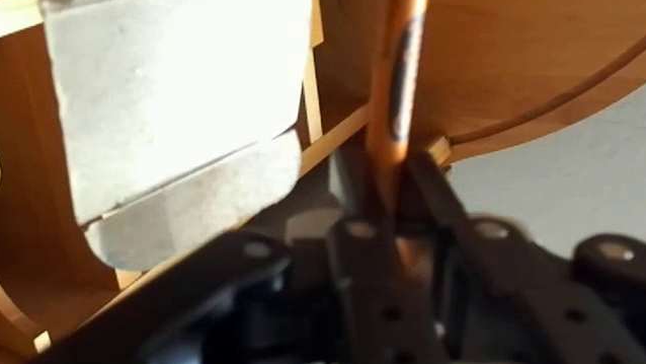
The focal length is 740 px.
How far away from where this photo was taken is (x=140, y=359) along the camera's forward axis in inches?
3.72

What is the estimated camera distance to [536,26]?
1.776ft

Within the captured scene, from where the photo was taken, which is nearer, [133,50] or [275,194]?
[133,50]

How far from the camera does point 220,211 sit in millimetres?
198

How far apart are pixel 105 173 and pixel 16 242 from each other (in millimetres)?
295

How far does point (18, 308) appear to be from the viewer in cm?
39.4

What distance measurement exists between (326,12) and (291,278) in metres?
0.515

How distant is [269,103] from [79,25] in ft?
0.208

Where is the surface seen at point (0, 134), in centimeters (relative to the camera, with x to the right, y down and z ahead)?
(-17.9, -2.6, 39.7)

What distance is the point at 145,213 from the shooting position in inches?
7.18

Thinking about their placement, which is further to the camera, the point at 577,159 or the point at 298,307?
the point at 577,159

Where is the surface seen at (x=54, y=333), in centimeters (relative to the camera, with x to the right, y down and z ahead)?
(-13.6, 7.6, 37.2)

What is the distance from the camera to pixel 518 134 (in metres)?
0.591

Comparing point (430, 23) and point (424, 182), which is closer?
point (424, 182)

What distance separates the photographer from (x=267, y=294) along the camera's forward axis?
0.383 feet

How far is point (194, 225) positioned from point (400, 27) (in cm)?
8.5

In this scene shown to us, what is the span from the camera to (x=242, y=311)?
0.367 ft

